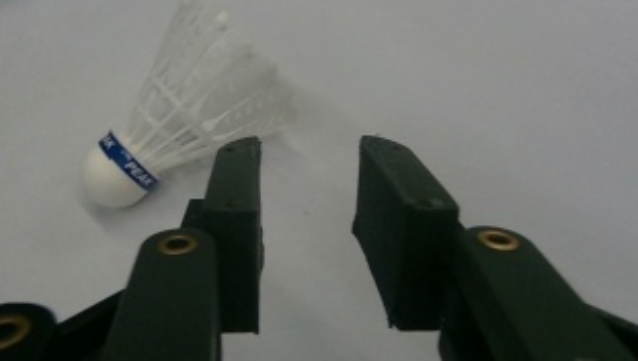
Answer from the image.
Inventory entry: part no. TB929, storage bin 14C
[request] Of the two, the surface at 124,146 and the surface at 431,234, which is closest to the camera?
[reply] surface at 431,234
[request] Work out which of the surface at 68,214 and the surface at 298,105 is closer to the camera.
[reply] surface at 68,214
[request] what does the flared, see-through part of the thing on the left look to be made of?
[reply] It looks like plastic.
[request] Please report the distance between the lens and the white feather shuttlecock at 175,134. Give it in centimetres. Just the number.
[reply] 15.7
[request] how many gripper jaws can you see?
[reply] There are two.
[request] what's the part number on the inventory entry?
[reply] The part number is TB929.
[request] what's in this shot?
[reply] A white shuttlecock with a blue band lies on a pale surface, with the dark jaws of a gripper open in front of it.
